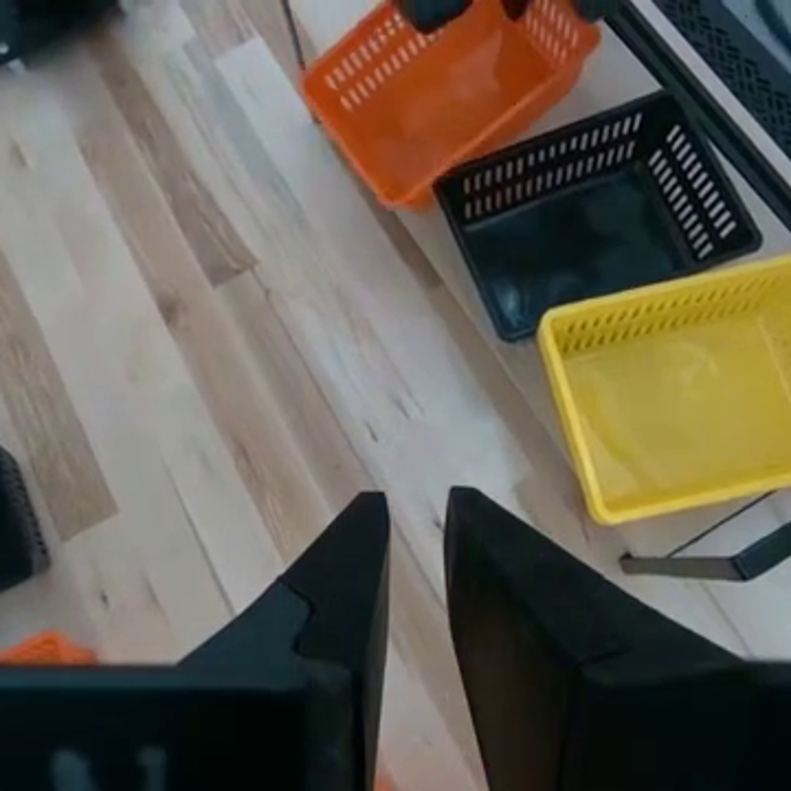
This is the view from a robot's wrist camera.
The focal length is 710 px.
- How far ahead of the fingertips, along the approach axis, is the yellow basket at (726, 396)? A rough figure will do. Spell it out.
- Eleven inches
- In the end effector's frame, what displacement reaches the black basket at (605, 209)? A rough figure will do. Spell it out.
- Right by six inches, up by zero inches and forward by fifteen inches
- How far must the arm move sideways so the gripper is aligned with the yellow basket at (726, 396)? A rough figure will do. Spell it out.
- Right by eight inches
